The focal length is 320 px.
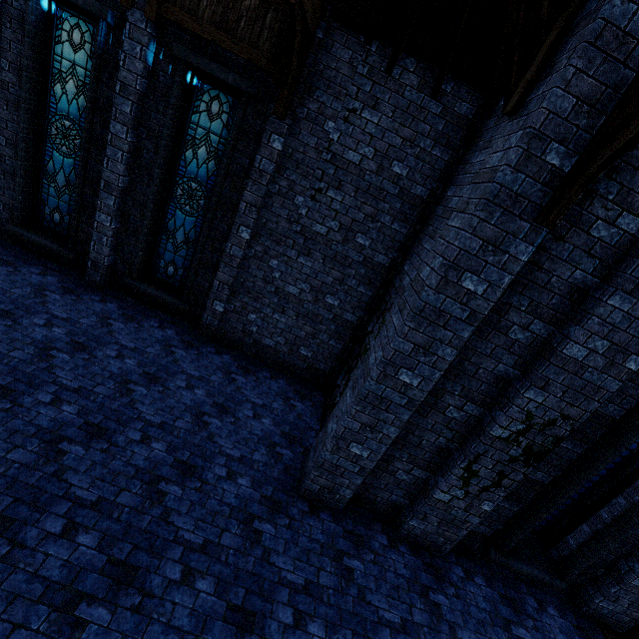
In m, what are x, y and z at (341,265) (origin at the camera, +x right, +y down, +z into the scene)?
(0.51, -1.23, 7.23)

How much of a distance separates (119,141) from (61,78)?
1924 mm

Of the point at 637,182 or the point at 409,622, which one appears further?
the point at 409,622

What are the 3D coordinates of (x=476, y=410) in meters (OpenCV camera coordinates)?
(2.38, 1.38, 4.83)

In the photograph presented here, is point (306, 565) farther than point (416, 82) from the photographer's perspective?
No

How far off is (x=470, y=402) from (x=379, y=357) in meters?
1.61

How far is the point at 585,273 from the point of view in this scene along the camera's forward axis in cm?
394

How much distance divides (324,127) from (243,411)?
593 cm

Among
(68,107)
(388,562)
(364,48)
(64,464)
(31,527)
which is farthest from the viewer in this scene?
(68,107)

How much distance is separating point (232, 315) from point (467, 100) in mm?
6615

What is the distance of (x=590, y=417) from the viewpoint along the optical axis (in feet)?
15.4

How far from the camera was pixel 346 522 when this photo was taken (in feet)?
17.9

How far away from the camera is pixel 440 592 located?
512cm

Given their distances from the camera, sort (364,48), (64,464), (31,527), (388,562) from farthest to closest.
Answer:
(364,48)
(388,562)
(64,464)
(31,527)

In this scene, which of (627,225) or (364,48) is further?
(364,48)

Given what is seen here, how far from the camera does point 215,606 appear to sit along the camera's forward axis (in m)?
3.78

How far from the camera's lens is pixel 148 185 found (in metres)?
7.20

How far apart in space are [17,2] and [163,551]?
10050mm

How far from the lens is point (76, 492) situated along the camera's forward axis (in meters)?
4.14

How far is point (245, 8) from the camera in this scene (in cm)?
565

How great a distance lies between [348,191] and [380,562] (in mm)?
6745

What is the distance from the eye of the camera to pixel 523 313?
4.21 m

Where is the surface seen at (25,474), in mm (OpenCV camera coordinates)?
(-3750, 1980, 4074)
